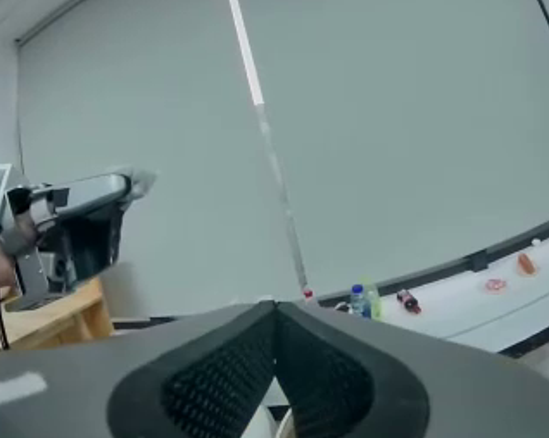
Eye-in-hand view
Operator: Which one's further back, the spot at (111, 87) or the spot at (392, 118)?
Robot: The spot at (111, 87)
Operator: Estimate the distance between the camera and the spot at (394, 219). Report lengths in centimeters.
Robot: 107.5 cm
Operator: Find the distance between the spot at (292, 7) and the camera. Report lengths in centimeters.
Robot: 98.5 cm
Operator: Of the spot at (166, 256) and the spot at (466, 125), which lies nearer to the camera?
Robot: The spot at (466, 125)
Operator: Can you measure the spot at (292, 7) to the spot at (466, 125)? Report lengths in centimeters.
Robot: 98.9 cm
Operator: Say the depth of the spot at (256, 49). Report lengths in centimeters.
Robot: 104.1 cm
